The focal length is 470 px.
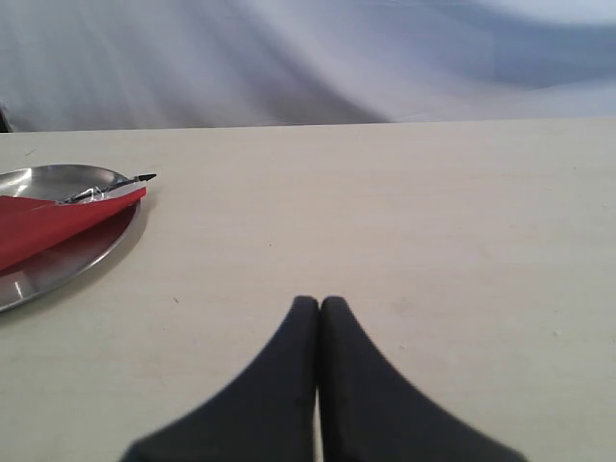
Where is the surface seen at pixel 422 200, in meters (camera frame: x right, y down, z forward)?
(0.115, -0.011, 0.475)

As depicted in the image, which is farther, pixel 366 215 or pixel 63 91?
pixel 63 91

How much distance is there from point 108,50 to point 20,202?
1.253 feet

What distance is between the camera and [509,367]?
0.312 m

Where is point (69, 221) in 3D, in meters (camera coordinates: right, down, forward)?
(-0.205, 0.009, 0.415)

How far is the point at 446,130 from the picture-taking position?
602mm

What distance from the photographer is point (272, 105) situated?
817mm

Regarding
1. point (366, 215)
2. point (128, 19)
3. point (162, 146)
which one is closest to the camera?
point (366, 215)

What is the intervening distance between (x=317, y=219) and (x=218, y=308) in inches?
5.40

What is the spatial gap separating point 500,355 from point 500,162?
0.898 ft

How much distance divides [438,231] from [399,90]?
0.401 m

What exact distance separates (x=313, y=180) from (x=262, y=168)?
0.220 ft

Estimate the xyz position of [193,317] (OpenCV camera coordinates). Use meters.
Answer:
(-0.085, 0.079, 0.357)

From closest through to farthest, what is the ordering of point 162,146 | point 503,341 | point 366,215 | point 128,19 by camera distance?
point 503,341
point 366,215
point 162,146
point 128,19

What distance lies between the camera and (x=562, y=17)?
0.707 m

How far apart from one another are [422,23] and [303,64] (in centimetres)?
18.7

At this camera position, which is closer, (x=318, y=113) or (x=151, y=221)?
(x=151, y=221)

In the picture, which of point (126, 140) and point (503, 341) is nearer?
point (503, 341)

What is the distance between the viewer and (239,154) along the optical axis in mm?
581

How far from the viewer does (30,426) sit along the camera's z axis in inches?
11.55

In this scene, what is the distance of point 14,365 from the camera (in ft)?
1.079

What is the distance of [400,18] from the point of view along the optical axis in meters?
0.700

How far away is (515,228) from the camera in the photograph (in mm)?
429
